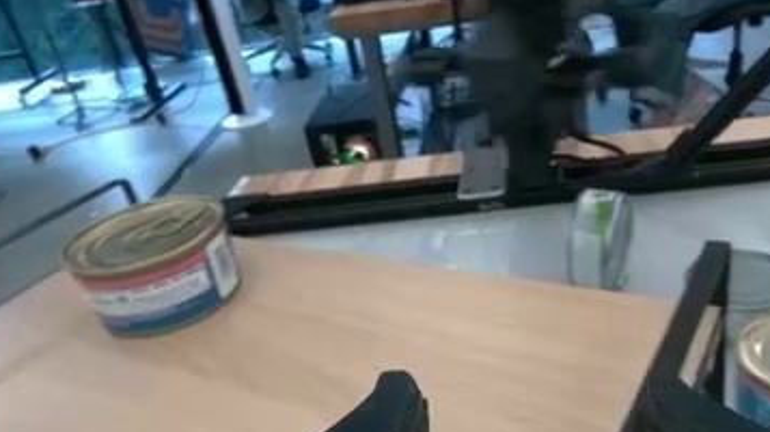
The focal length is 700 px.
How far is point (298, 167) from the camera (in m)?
2.95
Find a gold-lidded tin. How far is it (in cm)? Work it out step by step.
Pixel: (147, 258)
Edge pixels: (87, 292), (228, 239)
Size in the image = sqrt((228 - 87)^2 + (292 - 239)^2) = 151 px
True size ≈ 7.4 cm
Depth = focal length * true size / size in the image = 700 * 7.4 / 151 = 34.3 cm
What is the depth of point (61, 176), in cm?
328.9
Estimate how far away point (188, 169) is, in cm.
311.6
